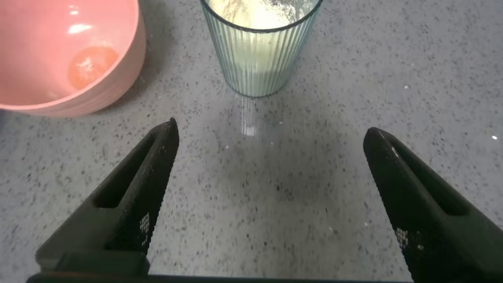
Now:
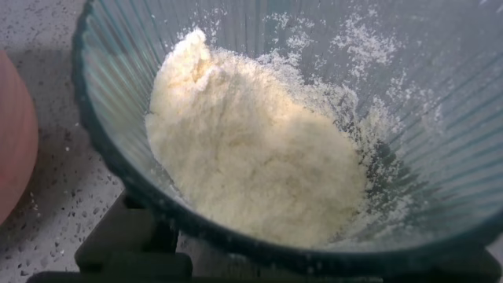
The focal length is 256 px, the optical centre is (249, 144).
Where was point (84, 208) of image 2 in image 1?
[166, 77]
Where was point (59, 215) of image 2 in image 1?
[155, 80]
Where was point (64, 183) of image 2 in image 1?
[153, 66]
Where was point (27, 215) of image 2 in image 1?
[139, 80]
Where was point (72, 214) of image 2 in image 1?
[161, 79]
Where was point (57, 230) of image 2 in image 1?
[156, 87]
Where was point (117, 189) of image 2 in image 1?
[181, 68]
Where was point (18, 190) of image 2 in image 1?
[142, 62]
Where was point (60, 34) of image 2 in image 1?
out of view
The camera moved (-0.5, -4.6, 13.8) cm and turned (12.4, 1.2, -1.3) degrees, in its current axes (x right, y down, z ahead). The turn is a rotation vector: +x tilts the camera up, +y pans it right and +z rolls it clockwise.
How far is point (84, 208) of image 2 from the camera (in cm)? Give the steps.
Same point in image 1: (166, 77)
Lens distortion: small
Without the rotation = (166, 77) rotated by (-12.4, -1.2, 1.3) degrees = (164, 132)
Parallax in x = 164 − 84 = 80 px
Pixels from centre = 164 − 249 = -85 px
Depth = (focal length × move right − pixels from centre × move ahead) / parallax = (256 × (-0.5) − (-85) × 13.8) / 80 = (-128 − (-1173)) / 80 = 1045 / 80 = 13.1 cm
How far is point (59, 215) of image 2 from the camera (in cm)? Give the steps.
Same point in image 1: (155, 80)
Lens distortion: small
Without the rotation = (155, 80) rotated by (-12.4, -1.2, 1.3) degrees = (153, 134)
Parallax in x = 153 − 59 = 94 px
Pixels from centre = 153 − 249 = -96 px
Depth = (focal length × move right − pixels from centre × move ahead) / parallax = (256 × (-0.5) − (-96) × 13.8) / 94 = (-128 − (-1324.8)) / 94 = 1196.8 / 94 = 12.7 cm
